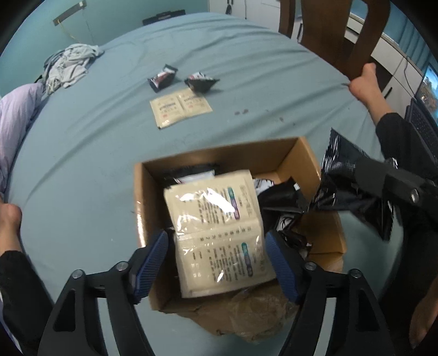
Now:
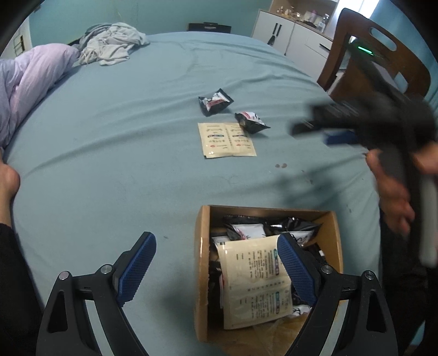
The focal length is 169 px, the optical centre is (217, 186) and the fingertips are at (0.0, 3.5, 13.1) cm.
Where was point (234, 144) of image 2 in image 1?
[186, 107]
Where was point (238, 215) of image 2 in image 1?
[182, 167]
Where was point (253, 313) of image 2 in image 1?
[214, 273]
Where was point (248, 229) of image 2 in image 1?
[197, 178]
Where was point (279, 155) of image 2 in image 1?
[238, 103]
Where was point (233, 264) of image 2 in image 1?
[180, 209]
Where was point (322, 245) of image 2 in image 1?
[297, 176]
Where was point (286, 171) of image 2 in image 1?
[247, 116]
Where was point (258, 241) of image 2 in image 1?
[208, 181]
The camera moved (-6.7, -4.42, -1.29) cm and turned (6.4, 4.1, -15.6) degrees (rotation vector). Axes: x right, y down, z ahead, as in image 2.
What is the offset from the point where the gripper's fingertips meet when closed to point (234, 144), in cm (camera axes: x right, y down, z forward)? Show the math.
Match in image 1: (186, 107)
Lens distortion: small
Without the rotation = (186, 107) rotated by (-6.4, -4.1, 15.6) degrees = (194, 121)
Disparity in x = 194 - 234 = -40 px
Pixels from centre = 194 - 217 = -23 px
Depth = (focal length × move right - pixels from centre × move ahead) / disparity = (169 × (-6.7) - (-23) × (-1.29)) / (-40) = (-1132.3 - 29.67) / (-40) = -1161.97 / (-40) = 29.0 cm
Right of the camera ≈ 3.1 cm
Down from the camera ≈ -7.4 cm
From the fingertips = (right, down, depth) - fingertips = (3.1, -7.4, 29.0) - (0.0, 3.5, 13.1) = (3.1, -10.9, 15.9) cm
Between the fingers? no
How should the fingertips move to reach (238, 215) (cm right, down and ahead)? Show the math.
Match in image 1: (182, 167)
Lens distortion: small
Without the rotation = (182, 167) rotated by (-6.4, -4.1, 15.6) degrees = (174, 175)
Disparity in x = 174 - 238 = -64 px
Pixels from centre = 174 - 217 = -43 px
Depth = (focal length × move right - pixels from centre × move ahead) / disparity = (169 × (-6.7) - (-43) × (-1.29)) / (-64) = (-1132.3 - 55.47) / (-64) = -1187.77 / (-64) = 18.6 cm
Right of the camera = (x - centre x) × depth / focal length = (238 - 217) × 18.6 / 169 = 2.3 cm
Down from the camera = (y - centre y) × depth / focal length = (215 - 186) × 18.6 / 169 = 3.2 cm
From the fingertips = (right, down, depth) - fingertips = (2.3, 3.2, 18.6) - (0.0, 3.5, 13.1) = (2.3, -0.3, 5.5) cm
Between the fingers? no
